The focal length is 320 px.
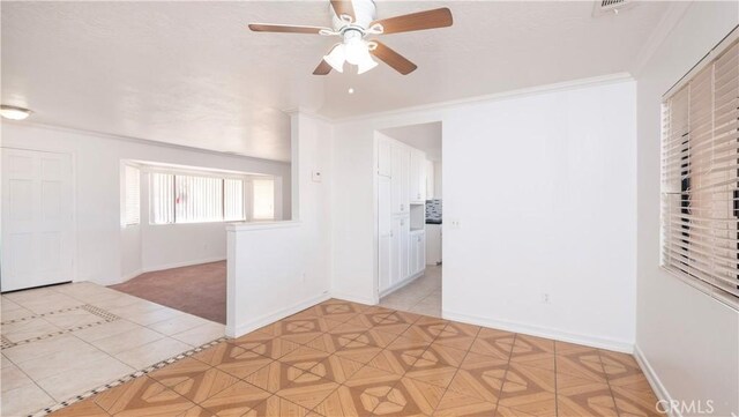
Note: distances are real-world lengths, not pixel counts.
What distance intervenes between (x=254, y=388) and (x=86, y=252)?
459 centimetres

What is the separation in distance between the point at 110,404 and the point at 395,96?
340cm

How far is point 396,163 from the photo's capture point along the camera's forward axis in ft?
15.4

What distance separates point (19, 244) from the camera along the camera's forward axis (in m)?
4.39

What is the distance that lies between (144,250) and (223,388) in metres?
5.38

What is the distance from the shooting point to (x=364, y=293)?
13.6 feet

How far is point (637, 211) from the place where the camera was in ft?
8.77

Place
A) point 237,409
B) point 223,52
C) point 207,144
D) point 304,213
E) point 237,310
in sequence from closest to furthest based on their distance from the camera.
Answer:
point 237,409, point 223,52, point 237,310, point 304,213, point 207,144

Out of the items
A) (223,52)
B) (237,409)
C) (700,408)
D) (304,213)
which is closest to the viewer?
(700,408)

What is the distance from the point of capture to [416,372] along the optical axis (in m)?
2.46

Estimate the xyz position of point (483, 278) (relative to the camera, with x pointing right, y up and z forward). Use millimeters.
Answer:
(1209, -748, 3367)

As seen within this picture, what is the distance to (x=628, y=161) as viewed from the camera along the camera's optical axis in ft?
8.97

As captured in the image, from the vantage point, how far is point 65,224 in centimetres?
477

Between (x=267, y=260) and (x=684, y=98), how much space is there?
11.7 feet

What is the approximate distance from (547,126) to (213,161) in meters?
6.48

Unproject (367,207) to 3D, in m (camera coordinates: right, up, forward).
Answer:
(-0.02, 0.01, 4.11)

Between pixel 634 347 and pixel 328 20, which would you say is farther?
pixel 634 347

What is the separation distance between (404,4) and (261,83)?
174 centimetres

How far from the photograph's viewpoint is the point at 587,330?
2.90 m

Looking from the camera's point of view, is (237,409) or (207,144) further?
(207,144)

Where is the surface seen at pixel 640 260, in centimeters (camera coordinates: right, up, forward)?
(222, -43, 260)

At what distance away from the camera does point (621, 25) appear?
6.61ft

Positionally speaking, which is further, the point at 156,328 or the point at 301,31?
the point at 156,328
